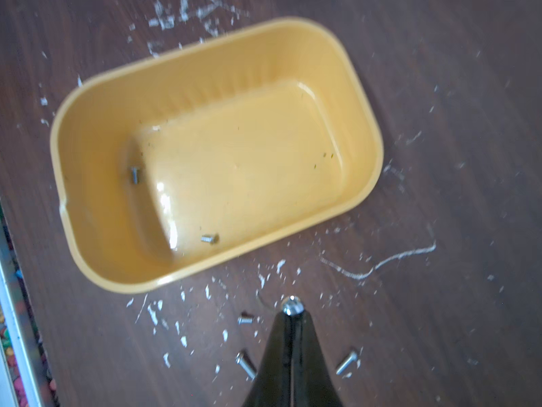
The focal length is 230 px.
**Question:** How far away does pixel x=190, y=239 sit from the point where this was shot in millimeters?
**Answer:** 235 millimeters

**Question:** how far away is pixel x=82, y=279 from the camera in this shot
Report lengths in millimeters.
**Answer:** 236 millimeters

**Question:** Camera-to-pixel x=318, y=184 range in millimeters?
**Answer:** 239 millimeters

**Question:** What depth does the camera see pixel x=374, y=390 at in millimeters?
**Answer:** 211 millimeters

**Question:** I want to know how far pixel x=239, y=81 is from the camera. Report lengths in millimeters.
**Answer:** 239 millimeters

**Question:** What's the depth to pixel x=206, y=326 in millimeters?
**Answer:** 225 millimeters

**Question:** Quick one: depth of pixel x=468, y=279 in millimeters?
**Answer:** 222 millimeters

